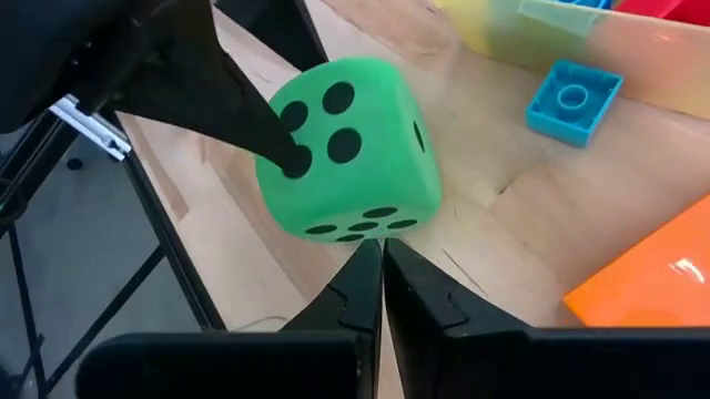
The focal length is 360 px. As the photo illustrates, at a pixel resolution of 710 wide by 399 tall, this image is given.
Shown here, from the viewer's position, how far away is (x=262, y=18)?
200 mm

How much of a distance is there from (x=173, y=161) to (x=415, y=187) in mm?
268

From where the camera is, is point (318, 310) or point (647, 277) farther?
point (647, 277)

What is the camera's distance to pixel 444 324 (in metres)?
0.061

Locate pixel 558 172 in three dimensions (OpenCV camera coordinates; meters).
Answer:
(0.110, -0.014, 0.194)

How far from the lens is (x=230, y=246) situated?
0.937 ft

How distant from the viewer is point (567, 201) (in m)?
0.189

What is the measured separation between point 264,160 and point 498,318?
144 millimetres

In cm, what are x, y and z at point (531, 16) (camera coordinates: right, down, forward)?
(8.3, -8.5, 16.8)

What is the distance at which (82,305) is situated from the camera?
1.690 meters

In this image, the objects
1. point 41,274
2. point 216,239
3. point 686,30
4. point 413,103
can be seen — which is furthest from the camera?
point 41,274

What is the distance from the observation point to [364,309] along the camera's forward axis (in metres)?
0.066

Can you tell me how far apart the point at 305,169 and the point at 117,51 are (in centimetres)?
8.4

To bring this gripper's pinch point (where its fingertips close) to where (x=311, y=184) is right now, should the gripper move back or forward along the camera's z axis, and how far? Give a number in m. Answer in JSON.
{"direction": "forward", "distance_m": 0.056}

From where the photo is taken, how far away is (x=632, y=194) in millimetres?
176

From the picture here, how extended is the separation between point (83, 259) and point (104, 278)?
0.755 ft

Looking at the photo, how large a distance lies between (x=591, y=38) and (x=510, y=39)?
44 mm

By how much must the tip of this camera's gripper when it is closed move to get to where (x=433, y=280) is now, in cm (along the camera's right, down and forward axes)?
(0.6, -0.1, -3.2)

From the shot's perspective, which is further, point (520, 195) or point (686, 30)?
point (520, 195)

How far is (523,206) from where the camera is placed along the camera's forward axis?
19.8cm

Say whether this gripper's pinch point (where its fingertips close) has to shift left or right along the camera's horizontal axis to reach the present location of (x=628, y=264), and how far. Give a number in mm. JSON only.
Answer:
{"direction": "right", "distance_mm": 101}

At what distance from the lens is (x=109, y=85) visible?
114 mm

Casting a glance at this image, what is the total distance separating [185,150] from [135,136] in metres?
0.088

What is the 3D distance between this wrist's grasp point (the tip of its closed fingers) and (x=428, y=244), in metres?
0.112

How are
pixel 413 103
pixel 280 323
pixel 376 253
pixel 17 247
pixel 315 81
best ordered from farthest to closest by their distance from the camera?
pixel 17 247 → pixel 280 323 → pixel 413 103 → pixel 315 81 → pixel 376 253

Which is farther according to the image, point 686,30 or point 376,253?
point 686,30

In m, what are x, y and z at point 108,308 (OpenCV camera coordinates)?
(-1.091, 0.488, 1.599)
